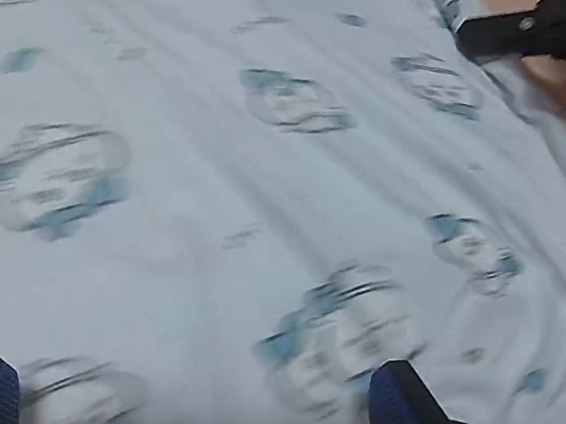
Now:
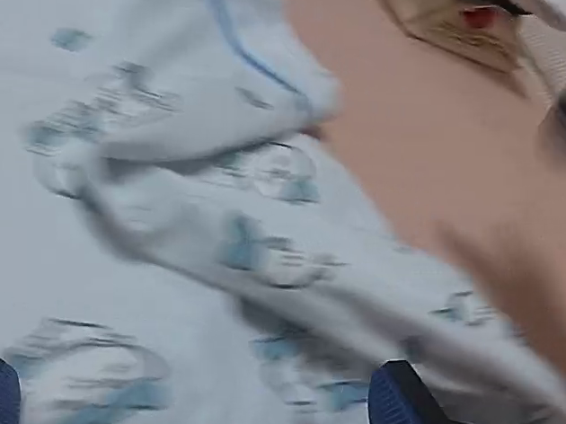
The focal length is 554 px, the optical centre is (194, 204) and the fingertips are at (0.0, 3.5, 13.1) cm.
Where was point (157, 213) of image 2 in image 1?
[127, 224]
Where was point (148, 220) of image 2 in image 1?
[118, 234]
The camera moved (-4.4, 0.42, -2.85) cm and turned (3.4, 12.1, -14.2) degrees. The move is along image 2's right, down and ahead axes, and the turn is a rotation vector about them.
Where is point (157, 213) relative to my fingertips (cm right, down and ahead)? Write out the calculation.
In image 1: (127, 224)
Lens distortion: small
Corrected for the turn = (127, 224) rotated by (-3.4, -12.1, 14.2) degrees = (-3, 226)
Parallax in x = -3 - 157 = -160 px
Pixels from centre = -3 - 194 = -197 px
Depth = (focal length * move right - pixels from centre * move ahead) / parallax = (554 * (-4.4) - (-197) * (-2.85)) / (-160) = (-2437.6 - 561.45) / (-160) = -2999.05 / (-160) = 18.7 cm
Right of the camera = (x - centre x) * depth / focal length = (157 - 194) * 18.7 / 554 = -1.2 cm
Down from the camera = (y - centre y) * depth / focal length = (213 - 204) * 18.7 / 554 = 0.3 cm
From the fingertips = (right, down, depth) - fingertips = (-1.2, 0.3, 18.7) - (0.0, 3.5, 13.1) = (-1.2, -3.2, 5.6) cm
Between the fingers? no
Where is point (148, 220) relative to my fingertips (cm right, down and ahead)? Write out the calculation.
In image 1: (118, 234)
Lens distortion: small
Corrected for the turn = (118, 234) rotated by (-3.4, -12.1, 14.2) degrees = (-16, 234)
Parallax in x = -16 - 148 = -164 px
Pixels from centre = -16 - 194 = -210 px
Depth = (focal length * move right - pixels from centre * move ahead) / parallax = (554 * (-4.4) - (-210) * (-2.85)) / (-164) = (-2437.6 - 598.5) / (-164) = -3036.1 / (-164) = 18.5 cm
Right of the camera = (x - centre x) * depth / focal length = (148 - 194) * 18.5 / 554 = -1.5 cm
Down from the camera = (y - centre y) * depth / focal length = (220 - 204) * 18.5 / 554 = 0.5 cm
From the fingertips = (right, down, depth) - fingertips = (-1.5, 0.5, 18.5) - (0.0, 3.5, 13.1) = (-1.5, -3.0, 5.4) cm
Between the fingers? no
